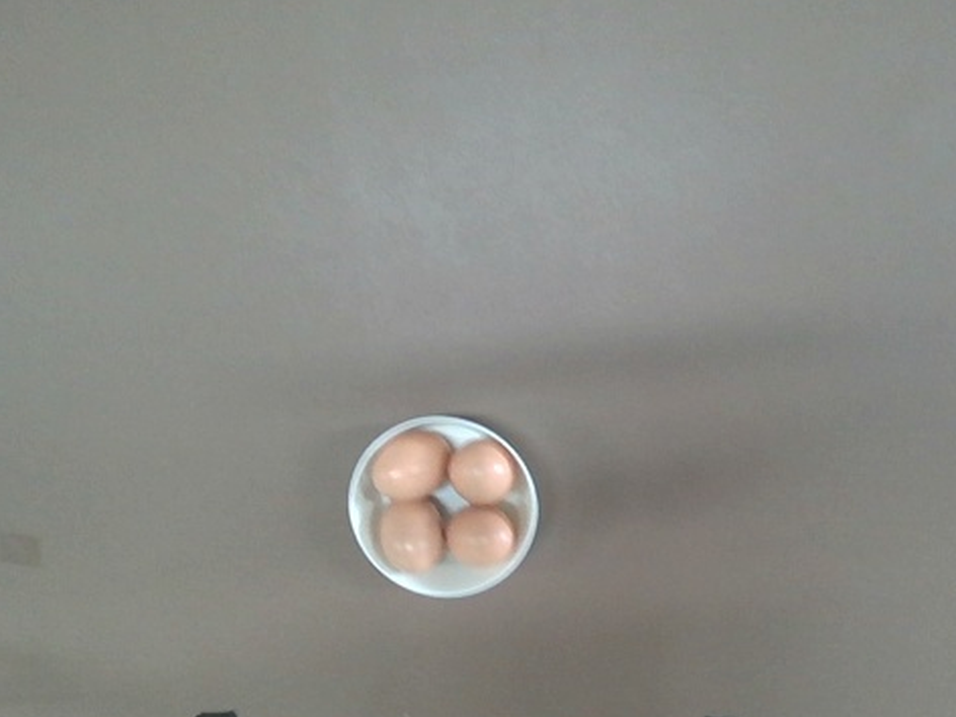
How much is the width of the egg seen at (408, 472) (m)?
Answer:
0.045 meters
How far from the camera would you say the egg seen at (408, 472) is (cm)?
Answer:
48.8 centimeters
